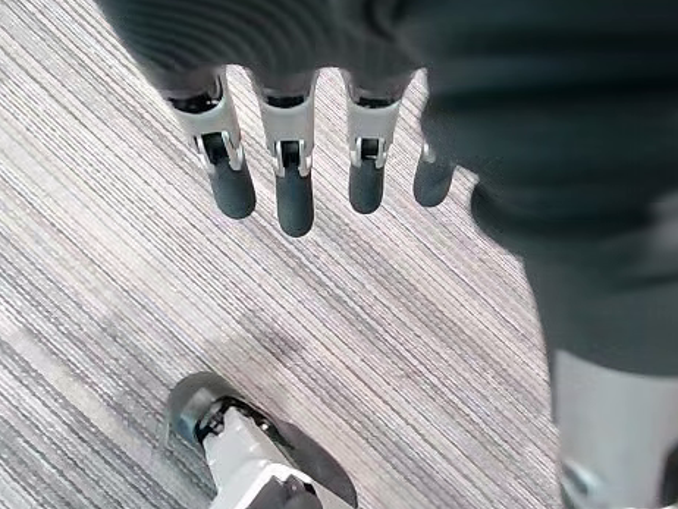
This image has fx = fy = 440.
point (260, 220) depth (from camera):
45.0 cm
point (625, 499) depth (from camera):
6.0 cm
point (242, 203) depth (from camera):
16.6 cm
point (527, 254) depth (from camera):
5.2 cm
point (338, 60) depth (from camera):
7.5 cm
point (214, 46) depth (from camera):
7.5 cm
